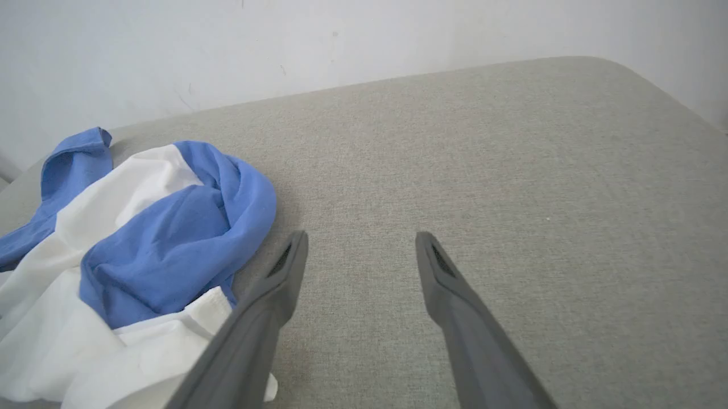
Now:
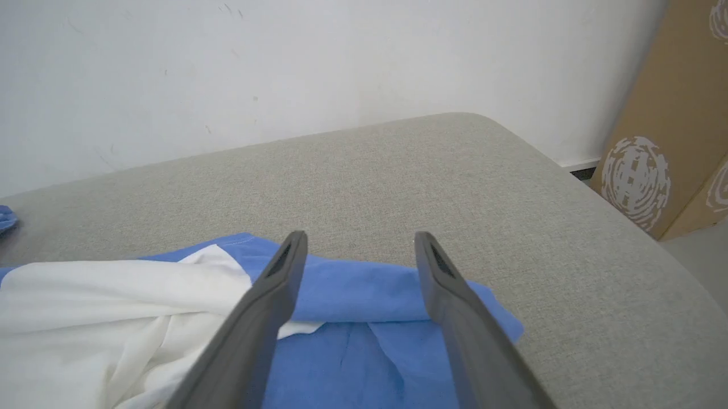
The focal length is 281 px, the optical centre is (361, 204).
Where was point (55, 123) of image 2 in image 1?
[137, 60]
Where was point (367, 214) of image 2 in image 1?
[482, 178]
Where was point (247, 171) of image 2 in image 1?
[331, 117]
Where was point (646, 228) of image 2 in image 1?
out of view
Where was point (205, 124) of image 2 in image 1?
[280, 64]
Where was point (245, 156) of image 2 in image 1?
[327, 100]
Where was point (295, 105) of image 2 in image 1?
[377, 42]
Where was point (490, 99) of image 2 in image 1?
[619, 41]
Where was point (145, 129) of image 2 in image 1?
[222, 67]
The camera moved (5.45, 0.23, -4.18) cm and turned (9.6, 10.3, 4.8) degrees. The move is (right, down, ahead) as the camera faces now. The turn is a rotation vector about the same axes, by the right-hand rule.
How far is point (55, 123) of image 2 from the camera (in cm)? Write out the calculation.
Match in image 1: (137, 60)
Lens distortion: too large to triangulate
Estimated depth ≈ 56.9 cm
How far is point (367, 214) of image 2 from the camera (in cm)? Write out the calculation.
Match in image 1: (482, 178)
Lens distortion: small
Corrected for the turn = (482, 178) rotated by (-9.6, -10.3, -4.8) degrees = (425, 218)
Disparity in x = 425 - 367 = 58 px
Pixels from centre = 425 - 361 = 64 px
Depth = (focal length × move right - pixels from centre × move ahead) / disparity = (281 × 5.45 - 64 × (-4.18)) / 58 = (1531.45 - (-267.52)) / 58 = 1798.97 / 58 = 31.0 cm
